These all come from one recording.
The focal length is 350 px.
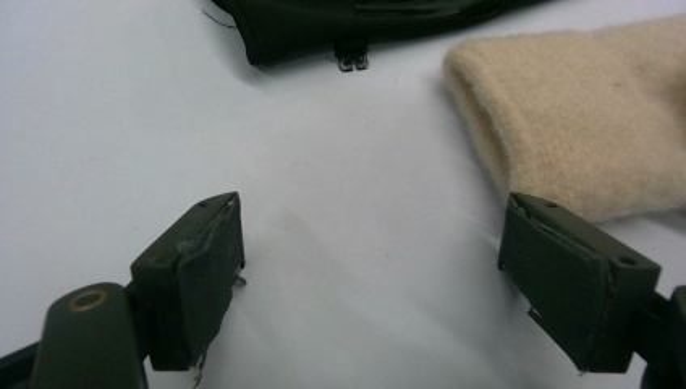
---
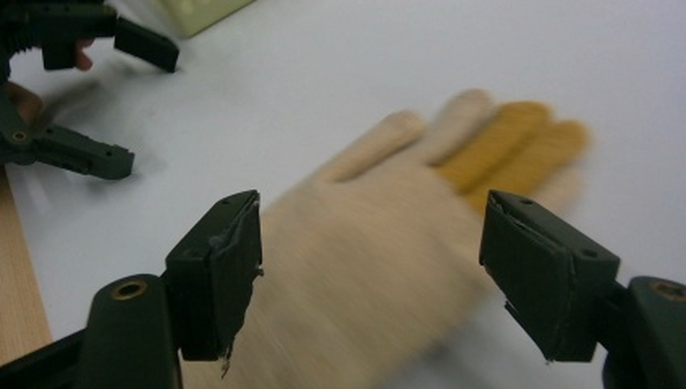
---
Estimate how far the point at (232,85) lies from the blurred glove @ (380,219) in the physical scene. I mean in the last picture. From the blurred glove @ (380,219) to the point at (232,85) it is 14.9 cm.
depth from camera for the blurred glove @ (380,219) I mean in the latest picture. The blurred glove @ (380,219) has a depth from the camera of 14.6 cm.
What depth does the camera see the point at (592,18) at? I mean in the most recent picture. Looking through the camera, the point at (592,18) is about 20.3 cm away.
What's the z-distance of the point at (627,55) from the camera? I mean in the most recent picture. Seen from the camera, the point at (627,55) lies at a depth of 18.3 cm.
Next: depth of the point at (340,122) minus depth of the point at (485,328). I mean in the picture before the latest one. The camera's distance to the point at (340,122) is greater than its distance to the point at (485,328) by 3.3 cm.
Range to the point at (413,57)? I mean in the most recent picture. As far as I can tell, the point at (413,57) is 21.4 cm from the camera.
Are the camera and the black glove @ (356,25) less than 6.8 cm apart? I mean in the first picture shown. no
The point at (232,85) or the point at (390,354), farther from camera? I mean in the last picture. Of the point at (232,85) and the point at (390,354), the more remote from the camera is the point at (232,85).
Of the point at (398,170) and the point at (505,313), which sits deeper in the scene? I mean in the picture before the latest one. Comparing how far the point at (398,170) and the point at (505,313) are from the camera, the farther is the point at (398,170).
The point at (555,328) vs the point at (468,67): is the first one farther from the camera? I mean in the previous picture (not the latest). no
